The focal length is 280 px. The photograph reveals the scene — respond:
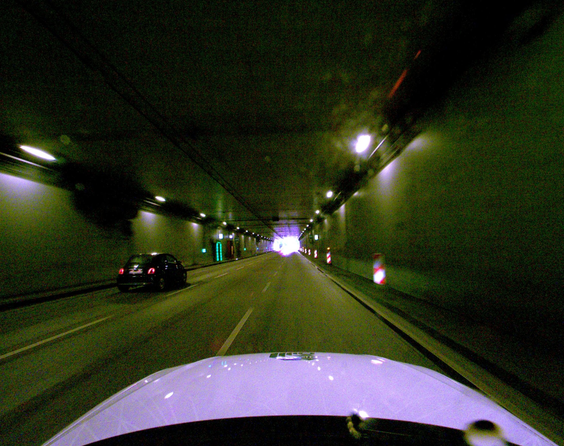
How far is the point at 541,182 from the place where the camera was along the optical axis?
3645 mm

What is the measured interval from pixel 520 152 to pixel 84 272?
14911mm

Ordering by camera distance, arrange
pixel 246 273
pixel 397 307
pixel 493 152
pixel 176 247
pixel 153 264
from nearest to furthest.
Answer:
pixel 493 152, pixel 397 307, pixel 153 264, pixel 246 273, pixel 176 247

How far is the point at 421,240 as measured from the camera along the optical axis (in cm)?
701

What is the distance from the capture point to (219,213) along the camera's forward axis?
90.2 feet

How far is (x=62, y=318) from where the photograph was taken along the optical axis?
6.52 m

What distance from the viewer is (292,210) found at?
88.7 feet

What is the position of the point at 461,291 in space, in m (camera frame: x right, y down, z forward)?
(3.55, 1.34, 5.29)

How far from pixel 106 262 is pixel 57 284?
2984 mm

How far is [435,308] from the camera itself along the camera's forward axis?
5.76 m

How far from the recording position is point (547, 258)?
3512 millimetres

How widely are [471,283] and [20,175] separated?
13.6m

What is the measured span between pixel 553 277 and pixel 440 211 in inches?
112

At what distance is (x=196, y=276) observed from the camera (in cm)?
1610

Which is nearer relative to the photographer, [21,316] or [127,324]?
[127,324]

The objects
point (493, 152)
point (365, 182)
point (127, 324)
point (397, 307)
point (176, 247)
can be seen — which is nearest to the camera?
point (493, 152)

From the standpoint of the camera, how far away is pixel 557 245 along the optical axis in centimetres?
339

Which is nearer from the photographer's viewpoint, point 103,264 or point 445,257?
point 445,257

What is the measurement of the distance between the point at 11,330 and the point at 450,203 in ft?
31.2

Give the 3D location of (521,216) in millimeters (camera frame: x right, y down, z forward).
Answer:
(3463, -85, 3927)

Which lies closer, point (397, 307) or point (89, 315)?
point (397, 307)

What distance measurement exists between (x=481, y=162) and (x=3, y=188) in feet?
42.9

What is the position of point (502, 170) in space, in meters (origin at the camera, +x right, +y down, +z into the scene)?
(3.46, -0.80, 4.34)
